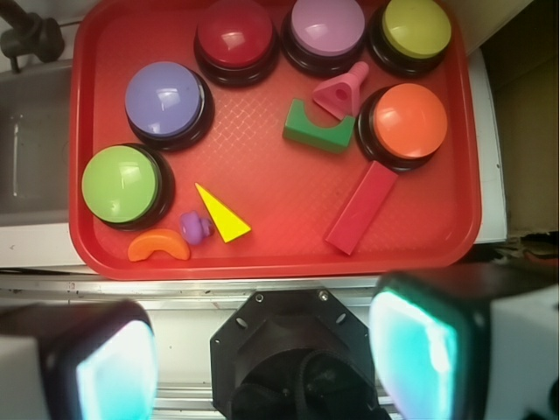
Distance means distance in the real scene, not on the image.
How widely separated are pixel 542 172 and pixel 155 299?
41.0 cm

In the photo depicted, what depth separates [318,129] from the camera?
0.847 feet

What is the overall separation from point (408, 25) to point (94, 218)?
355 mm

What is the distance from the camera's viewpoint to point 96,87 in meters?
0.28

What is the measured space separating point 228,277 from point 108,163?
147 mm

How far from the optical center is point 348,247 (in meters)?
0.27

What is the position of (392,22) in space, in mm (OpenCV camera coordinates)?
(120, -182, 259)

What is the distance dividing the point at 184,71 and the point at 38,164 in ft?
0.60

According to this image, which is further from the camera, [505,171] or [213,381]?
[505,171]

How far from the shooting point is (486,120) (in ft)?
0.98

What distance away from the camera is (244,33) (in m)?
0.25

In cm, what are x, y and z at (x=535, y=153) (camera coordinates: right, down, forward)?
(28.1, -6.3, 27.4)

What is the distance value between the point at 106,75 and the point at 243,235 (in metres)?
0.22

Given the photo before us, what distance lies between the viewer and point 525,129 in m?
0.28

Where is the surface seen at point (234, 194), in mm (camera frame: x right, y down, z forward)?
(-31, -19, 281)

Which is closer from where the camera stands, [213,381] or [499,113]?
[213,381]

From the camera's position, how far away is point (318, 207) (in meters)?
0.28

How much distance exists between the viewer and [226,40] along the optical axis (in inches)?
9.92

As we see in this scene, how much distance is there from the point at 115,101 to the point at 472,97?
379mm

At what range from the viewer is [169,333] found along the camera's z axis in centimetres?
27.6
